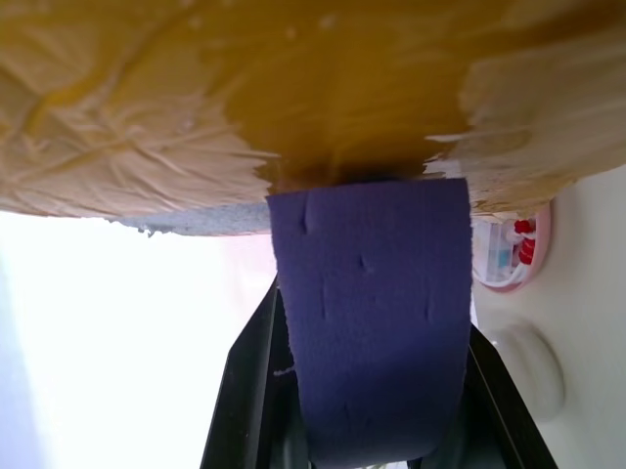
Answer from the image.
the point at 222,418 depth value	59 mm
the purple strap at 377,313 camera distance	57 mm
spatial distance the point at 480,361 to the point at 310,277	37 mm
